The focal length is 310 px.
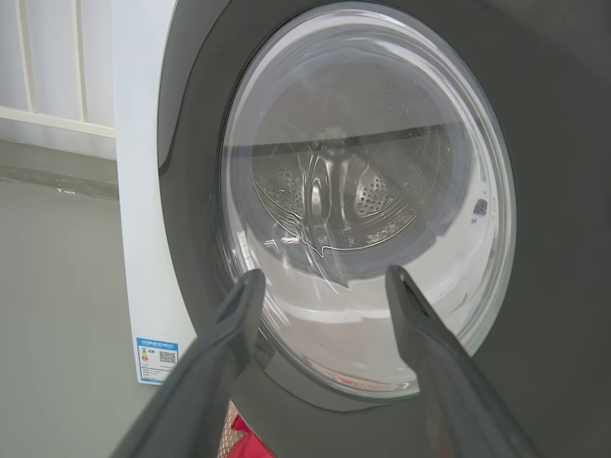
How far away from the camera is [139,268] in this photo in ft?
1.376

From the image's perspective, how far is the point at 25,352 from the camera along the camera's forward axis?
515 mm

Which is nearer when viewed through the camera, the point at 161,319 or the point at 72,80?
the point at 161,319

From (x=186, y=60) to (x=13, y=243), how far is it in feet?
2.373

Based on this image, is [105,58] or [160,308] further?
[105,58]

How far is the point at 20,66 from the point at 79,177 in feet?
1.114

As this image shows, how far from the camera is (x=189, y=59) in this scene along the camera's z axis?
10.96 inches

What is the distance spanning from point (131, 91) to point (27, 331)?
488 millimetres

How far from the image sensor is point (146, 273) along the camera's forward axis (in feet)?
1.392

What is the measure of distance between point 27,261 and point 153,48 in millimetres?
634

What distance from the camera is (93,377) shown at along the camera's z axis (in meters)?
0.507

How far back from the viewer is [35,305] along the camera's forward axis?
1.962 feet

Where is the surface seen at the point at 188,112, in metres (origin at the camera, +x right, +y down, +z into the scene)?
(-0.112, -0.111, 0.303)

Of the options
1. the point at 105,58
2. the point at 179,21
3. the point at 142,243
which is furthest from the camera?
the point at 105,58

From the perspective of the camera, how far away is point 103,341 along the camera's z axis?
0.564 meters

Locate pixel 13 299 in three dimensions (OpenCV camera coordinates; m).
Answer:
(-0.534, 0.129, 0.597)

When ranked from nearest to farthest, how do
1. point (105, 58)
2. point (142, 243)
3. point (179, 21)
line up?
point (179, 21) < point (142, 243) < point (105, 58)

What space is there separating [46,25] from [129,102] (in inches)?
32.66

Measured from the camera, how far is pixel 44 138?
988 mm

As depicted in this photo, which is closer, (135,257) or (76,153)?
(135,257)

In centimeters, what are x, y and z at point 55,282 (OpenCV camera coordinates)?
(-49.9, 10.6, 65.3)

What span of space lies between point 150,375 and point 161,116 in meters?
0.405

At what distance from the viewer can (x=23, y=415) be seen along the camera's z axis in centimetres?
43.7
